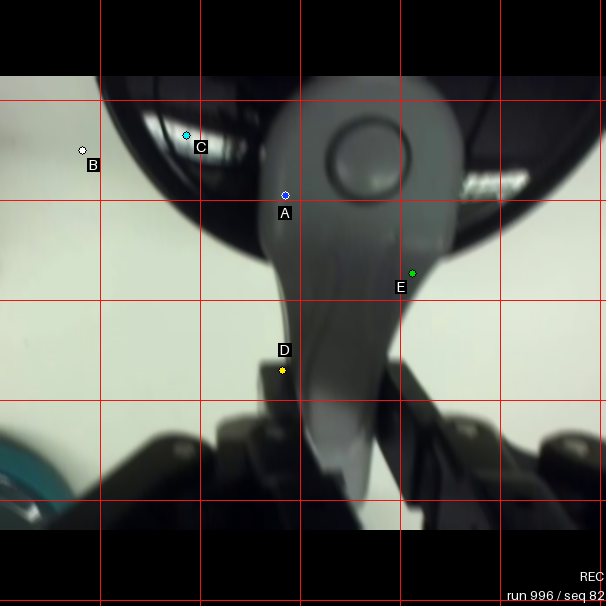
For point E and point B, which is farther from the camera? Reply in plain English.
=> It's point B.
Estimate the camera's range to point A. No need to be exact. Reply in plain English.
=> I'd say 14 cm.
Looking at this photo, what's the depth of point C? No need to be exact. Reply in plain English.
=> 15 cm.
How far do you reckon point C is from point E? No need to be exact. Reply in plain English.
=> I get 6 cm.
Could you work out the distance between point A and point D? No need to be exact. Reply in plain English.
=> Looks like 4 cm.
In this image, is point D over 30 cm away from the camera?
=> no
